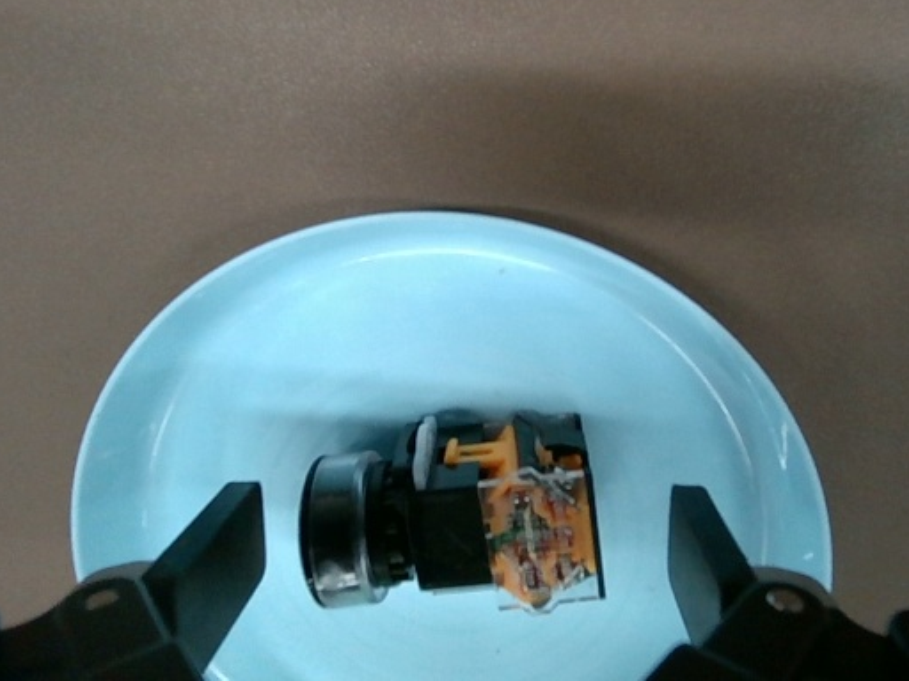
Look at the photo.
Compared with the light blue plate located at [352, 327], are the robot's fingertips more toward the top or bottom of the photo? bottom
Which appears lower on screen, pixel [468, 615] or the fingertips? pixel [468, 615]
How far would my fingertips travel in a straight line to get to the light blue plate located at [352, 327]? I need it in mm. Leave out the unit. 55
